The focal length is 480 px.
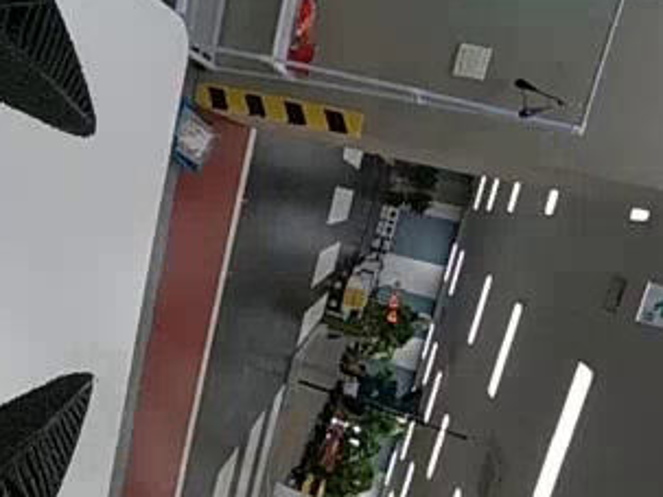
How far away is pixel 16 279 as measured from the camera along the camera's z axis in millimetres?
358

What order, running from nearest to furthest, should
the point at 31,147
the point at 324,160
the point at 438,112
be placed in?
1. the point at 31,147
2. the point at 438,112
3. the point at 324,160

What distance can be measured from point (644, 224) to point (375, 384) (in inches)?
273.56

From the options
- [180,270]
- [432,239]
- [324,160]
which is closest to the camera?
[180,270]

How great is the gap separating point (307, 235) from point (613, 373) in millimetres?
3175

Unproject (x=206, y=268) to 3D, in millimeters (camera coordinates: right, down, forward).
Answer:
(-773, 121, 2862)

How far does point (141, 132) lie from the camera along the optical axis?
47.9 centimetres

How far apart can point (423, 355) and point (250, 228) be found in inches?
353.87

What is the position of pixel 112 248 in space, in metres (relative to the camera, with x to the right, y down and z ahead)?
(-0.232, 0.000, 0.480)

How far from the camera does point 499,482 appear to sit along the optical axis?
5332 mm

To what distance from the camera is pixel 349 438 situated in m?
10.292

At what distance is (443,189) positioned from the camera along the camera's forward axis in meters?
12.713

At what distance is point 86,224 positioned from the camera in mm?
428

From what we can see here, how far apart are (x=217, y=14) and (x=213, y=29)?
0.068 meters

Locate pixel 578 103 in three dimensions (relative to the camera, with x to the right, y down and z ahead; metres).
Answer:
(0.936, -0.552, 1.907)

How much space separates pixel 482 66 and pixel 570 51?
315mm

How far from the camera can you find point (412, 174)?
504.78 inches

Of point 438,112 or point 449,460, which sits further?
point 449,460

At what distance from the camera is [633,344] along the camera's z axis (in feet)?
11.415

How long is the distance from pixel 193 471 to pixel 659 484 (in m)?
3.042

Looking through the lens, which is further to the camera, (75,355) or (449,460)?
(449,460)

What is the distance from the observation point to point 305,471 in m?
9.499

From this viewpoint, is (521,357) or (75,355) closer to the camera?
(75,355)
